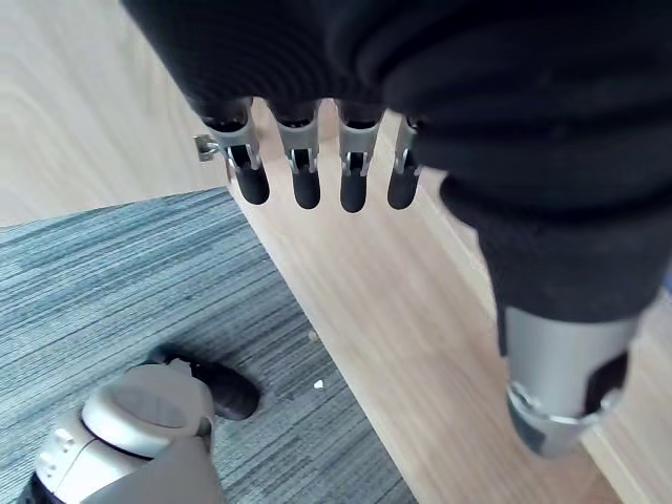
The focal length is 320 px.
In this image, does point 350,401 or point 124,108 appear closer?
point 124,108

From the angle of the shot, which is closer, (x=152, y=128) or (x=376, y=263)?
(x=152, y=128)

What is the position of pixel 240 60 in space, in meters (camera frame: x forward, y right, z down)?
(0.061, -0.020, -0.038)

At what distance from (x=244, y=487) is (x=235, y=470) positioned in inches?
1.10

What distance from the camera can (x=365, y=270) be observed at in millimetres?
612

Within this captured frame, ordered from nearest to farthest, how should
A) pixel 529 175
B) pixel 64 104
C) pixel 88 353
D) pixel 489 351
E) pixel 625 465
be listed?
1. pixel 529 175
2. pixel 625 465
3. pixel 64 104
4. pixel 88 353
5. pixel 489 351

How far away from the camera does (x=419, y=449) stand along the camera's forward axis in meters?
0.531

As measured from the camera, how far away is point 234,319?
0.585 metres

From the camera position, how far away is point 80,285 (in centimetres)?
54.2

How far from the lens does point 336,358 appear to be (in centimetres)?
58.6

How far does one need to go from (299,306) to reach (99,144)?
391 millimetres

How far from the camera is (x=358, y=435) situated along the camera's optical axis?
57.3 cm

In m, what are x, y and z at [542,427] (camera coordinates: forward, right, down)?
(0.066, 0.040, 0.034)

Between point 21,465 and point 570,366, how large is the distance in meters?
0.698

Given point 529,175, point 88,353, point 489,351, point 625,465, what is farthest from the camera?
point 489,351

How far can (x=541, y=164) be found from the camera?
40 millimetres

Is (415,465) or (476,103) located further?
(415,465)

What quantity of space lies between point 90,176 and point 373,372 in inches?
20.89

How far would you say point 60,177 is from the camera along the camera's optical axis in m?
0.446

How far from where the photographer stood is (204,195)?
646 mm

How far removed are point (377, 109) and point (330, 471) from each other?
594mm

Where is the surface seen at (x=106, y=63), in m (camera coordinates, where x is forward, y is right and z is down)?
(0.331, -0.249, -0.205)

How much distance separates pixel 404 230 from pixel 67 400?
2.091 feet
